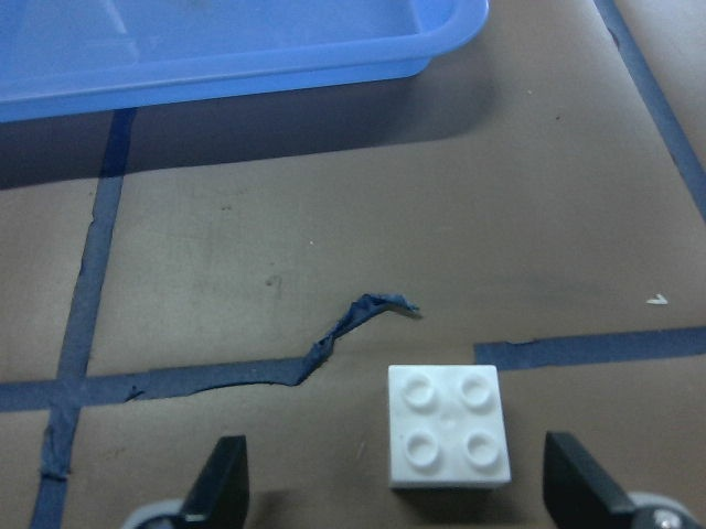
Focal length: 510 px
Is the separation between the rectangular blue plastic tray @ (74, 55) and the tool tip below 50 cm?
Yes.
Distance of the block from the lens (centimeters)?
About 14.1 cm.
Would lining up on the block mean heading right?
Yes.
